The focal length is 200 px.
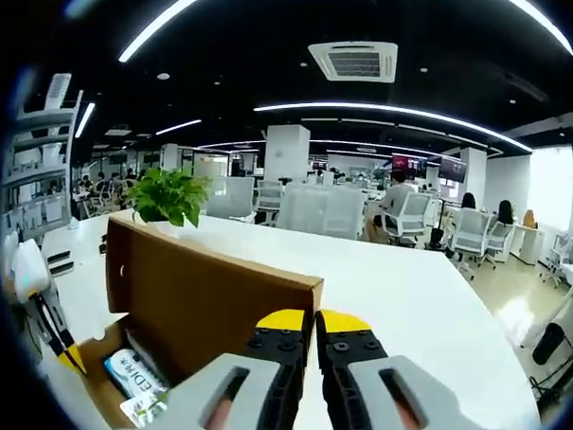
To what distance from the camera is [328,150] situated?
4.770 meters

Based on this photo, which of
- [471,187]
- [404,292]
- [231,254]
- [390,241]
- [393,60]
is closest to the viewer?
[404,292]

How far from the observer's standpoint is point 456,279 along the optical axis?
1.642ft

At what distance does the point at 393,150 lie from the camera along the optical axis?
448.7cm

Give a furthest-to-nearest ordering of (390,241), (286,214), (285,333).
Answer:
(390,241) → (286,214) → (285,333)

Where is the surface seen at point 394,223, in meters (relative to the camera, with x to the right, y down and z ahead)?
(1.369, 0.099, 2.272)

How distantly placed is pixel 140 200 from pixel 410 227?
253.9 cm

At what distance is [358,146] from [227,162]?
10.930 ft

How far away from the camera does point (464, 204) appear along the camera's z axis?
1790 millimetres

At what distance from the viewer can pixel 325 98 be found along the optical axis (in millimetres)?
3135

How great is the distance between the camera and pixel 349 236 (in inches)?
39.89

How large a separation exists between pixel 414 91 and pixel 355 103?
115.0 centimetres

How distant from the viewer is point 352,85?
8.223 ft

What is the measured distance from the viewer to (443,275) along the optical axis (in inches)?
21.60

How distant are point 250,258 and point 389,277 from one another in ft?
1.623

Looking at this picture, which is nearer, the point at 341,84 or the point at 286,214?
the point at 286,214

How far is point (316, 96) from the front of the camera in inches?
120.34

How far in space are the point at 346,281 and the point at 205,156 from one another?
515.4 centimetres

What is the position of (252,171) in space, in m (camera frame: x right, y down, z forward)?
(-0.883, -1.103, 4.989)

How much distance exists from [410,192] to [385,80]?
1.570 metres

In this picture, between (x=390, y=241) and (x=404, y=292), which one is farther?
(x=390, y=241)

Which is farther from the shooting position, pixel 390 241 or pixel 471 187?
pixel 471 187

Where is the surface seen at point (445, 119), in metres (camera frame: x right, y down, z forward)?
(3.046, -1.916, 2.624)
